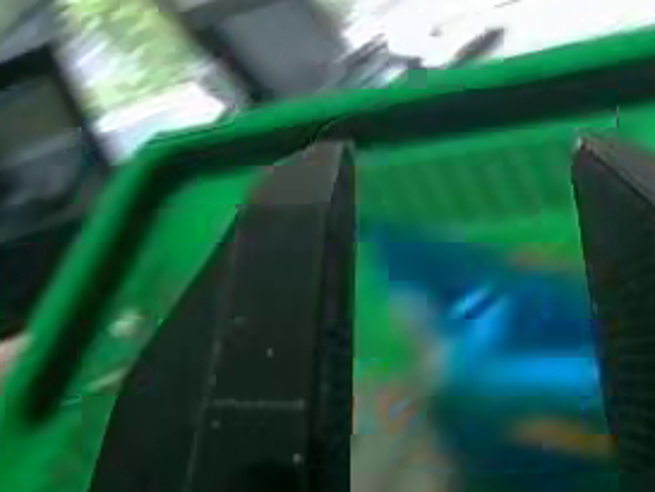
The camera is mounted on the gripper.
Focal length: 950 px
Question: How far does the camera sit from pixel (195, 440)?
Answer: Approx. 64mm

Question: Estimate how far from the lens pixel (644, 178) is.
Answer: Approx. 80mm

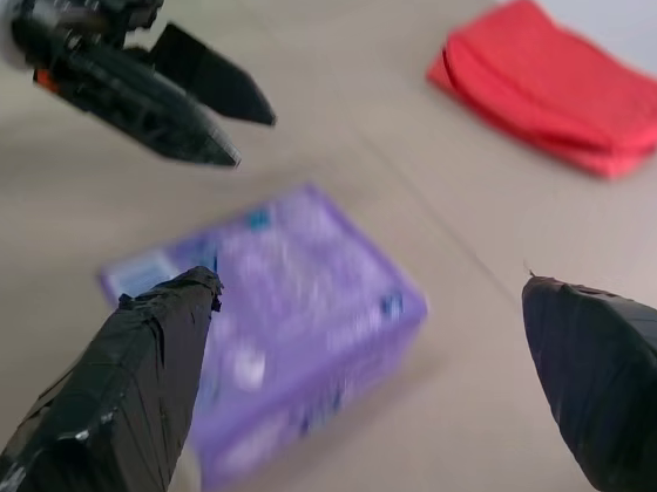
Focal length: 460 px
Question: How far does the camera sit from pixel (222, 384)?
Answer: Approx. 171mm

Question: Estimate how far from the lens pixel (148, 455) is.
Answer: Approx. 66mm

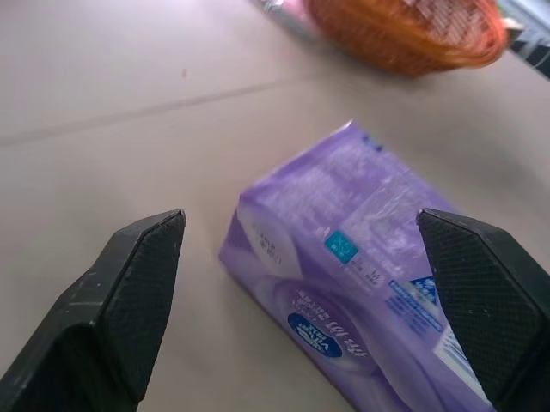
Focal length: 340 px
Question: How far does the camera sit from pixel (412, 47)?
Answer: Approx. 316mm

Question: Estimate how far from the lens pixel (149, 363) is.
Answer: Approx. 72mm

